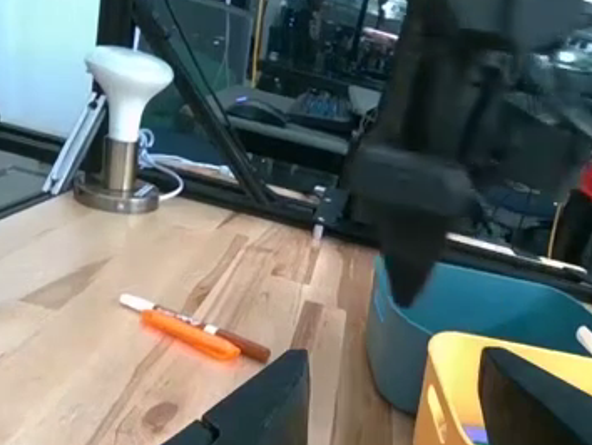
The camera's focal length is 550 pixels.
Q1. Is the straight-line distance between the gripper's fingertips and the orange marker at [156, 318] at most 190 mm?
A1. No.

Q2. Tell me: right or left, which direction moves the gripper toward the teal bin at [475, 301]?
A2. Right.

